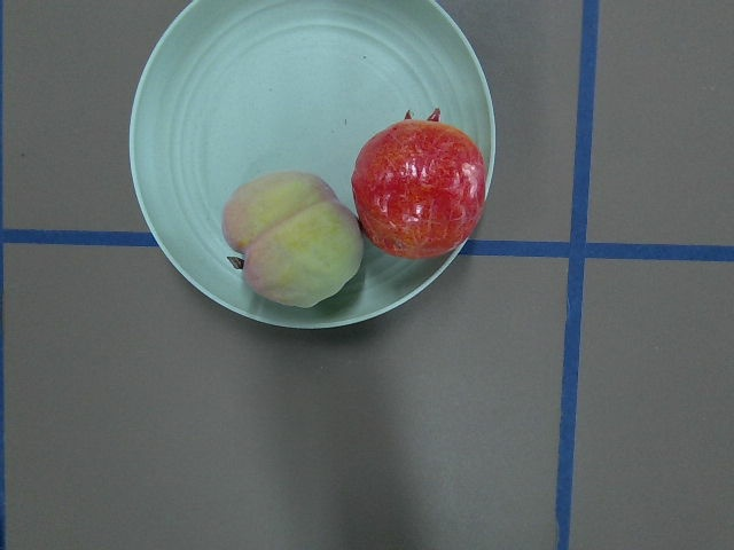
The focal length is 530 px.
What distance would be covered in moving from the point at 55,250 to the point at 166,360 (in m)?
0.11

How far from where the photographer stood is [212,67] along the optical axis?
0.35 meters

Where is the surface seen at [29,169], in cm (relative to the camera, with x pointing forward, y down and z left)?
(37.6, -7.4, 24.1)

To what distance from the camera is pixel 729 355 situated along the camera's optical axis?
34.3 cm

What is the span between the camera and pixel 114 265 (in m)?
0.38

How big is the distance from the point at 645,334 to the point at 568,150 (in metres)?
0.13

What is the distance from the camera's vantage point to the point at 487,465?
36.1 cm

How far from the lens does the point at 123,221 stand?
37.3 cm

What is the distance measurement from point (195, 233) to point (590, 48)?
28.2cm

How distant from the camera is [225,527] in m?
0.38

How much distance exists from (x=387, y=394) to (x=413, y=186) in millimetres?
158

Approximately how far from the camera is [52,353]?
384 millimetres

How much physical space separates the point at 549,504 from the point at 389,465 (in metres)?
0.11

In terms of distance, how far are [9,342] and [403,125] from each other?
0.33 meters

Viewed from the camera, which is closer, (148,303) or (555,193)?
(555,193)

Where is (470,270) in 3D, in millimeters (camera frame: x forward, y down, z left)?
(354, -1, -69)

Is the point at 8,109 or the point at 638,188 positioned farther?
the point at 8,109

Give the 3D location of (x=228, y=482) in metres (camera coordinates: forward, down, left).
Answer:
(0.378, 0.150, 0.099)

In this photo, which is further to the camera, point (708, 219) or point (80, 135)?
point (80, 135)

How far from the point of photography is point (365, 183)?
0.29m

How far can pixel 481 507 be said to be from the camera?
1.192ft
